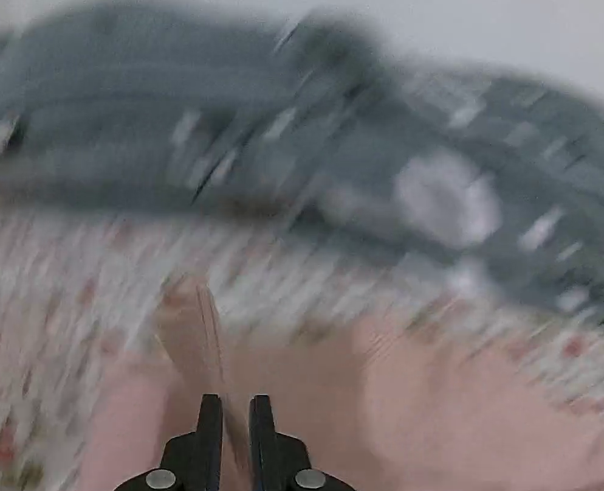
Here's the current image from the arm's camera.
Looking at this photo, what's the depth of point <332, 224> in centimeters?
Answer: That's 36.7 centimetres.
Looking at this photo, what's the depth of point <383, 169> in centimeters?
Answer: That's 31.9 centimetres.
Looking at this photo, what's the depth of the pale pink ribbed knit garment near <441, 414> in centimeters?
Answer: That's 20.9 centimetres.
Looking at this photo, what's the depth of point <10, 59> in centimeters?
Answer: That's 37.7 centimetres.
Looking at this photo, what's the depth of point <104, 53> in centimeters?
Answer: That's 35.5 centimetres.
